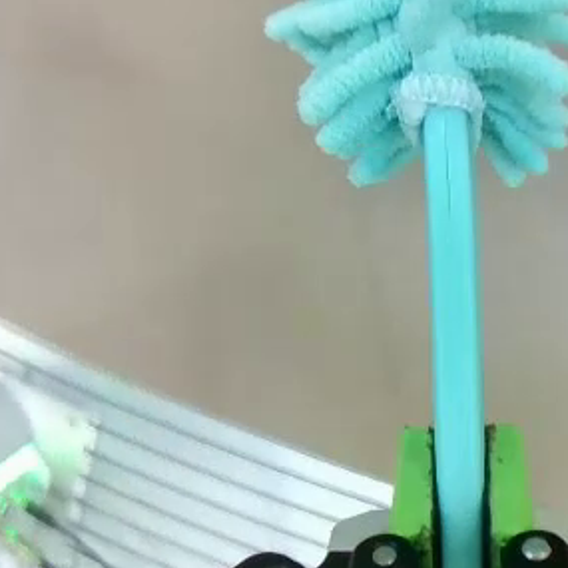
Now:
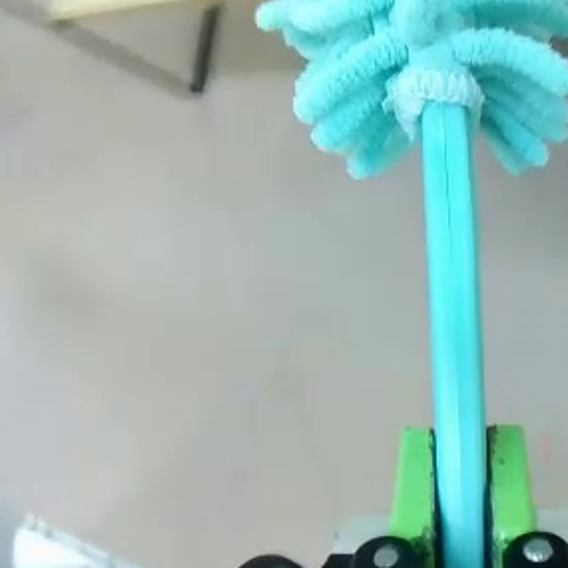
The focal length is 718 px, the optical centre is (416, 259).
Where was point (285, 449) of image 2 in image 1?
[338, 272]
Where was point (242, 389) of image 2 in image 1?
[297, 204]
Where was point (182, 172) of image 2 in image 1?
out of view
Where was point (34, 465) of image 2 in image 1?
out of view
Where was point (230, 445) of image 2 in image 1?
[271, 261]
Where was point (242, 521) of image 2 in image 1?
[270, 341]
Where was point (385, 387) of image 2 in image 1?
hidden
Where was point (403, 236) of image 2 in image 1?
hidden
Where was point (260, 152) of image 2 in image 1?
out of view
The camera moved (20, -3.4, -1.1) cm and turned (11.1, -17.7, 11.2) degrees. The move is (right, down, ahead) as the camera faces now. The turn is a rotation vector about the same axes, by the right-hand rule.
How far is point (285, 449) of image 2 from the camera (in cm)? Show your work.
Match in image 1: (338, 272)
Lens distortion: too large to triangulate
Estimated depth: about 48.6 cm
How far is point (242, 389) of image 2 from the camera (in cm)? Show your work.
Match in image 1: (297, 204)
Lens distortion: too large to triangulate
Estimated depth: about 50.3 cm
